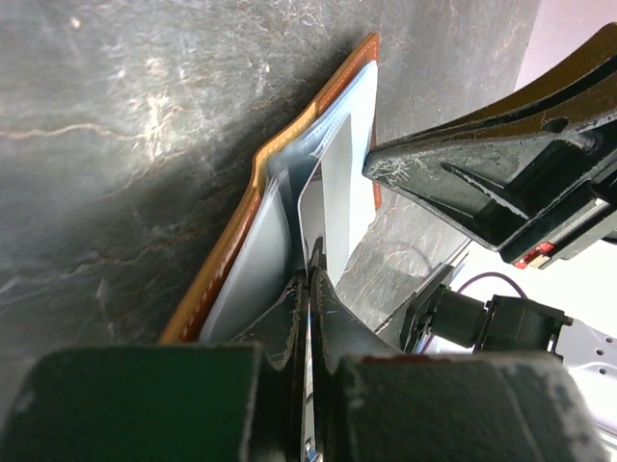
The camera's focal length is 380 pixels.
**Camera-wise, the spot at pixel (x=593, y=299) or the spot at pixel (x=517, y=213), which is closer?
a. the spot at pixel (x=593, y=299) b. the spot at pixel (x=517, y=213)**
b.

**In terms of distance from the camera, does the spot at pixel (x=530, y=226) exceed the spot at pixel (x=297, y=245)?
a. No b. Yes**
b.

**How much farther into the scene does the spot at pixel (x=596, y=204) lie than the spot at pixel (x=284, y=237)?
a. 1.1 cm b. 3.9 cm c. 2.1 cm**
c.

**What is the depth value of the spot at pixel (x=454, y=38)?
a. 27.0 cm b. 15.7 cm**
a.

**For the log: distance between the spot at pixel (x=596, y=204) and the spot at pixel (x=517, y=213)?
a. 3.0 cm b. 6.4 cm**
a.

